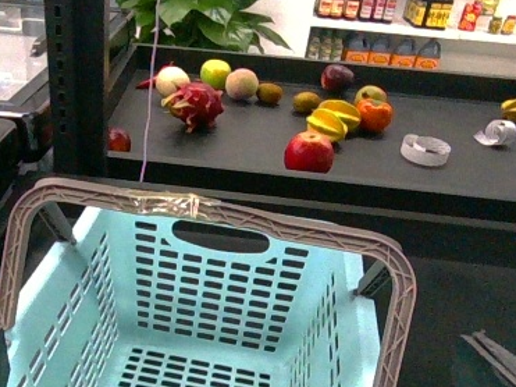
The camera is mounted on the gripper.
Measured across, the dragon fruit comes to 10 cm.
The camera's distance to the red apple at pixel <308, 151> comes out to 111 cm.
